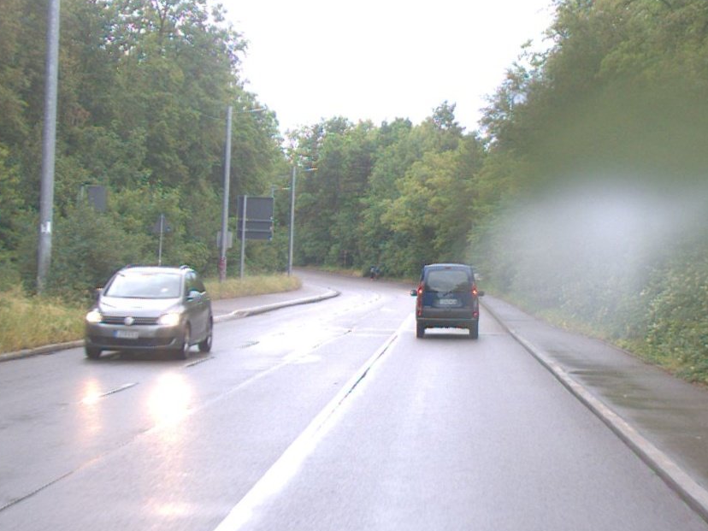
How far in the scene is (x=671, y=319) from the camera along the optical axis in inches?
920

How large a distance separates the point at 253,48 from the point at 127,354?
4996 centimetres

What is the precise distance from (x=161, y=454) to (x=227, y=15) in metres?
66.4

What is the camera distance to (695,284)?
20.7 m

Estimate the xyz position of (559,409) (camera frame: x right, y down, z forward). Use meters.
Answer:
(2.39, 1.59, 15.88)

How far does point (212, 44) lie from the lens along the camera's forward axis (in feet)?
231

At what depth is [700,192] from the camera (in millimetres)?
25361

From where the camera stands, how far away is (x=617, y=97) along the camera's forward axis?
38003 mm

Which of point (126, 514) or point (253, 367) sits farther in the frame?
point (253, 367)

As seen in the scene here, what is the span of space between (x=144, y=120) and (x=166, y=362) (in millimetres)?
44607

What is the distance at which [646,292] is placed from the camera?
1031 inches

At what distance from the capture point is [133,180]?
6152cm

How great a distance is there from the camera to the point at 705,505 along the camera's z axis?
9.08m

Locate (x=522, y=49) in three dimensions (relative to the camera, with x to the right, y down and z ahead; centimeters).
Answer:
(819, -1000, 6663)

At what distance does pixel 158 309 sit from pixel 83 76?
4201 centimetres

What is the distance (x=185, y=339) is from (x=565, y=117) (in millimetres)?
23051

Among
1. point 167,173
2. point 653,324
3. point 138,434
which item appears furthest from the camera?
point 167,173

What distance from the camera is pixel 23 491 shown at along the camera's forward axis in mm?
9777

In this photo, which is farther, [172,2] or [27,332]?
[172,2]

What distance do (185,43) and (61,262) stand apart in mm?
40262

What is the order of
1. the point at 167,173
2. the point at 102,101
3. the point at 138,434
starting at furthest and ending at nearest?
the point at 167,173
the point at 102,101
the point at 138,434

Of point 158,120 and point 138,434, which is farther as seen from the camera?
point 158,120

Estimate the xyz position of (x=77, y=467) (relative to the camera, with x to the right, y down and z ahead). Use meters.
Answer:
(-2.10, 1.47, 10.81)
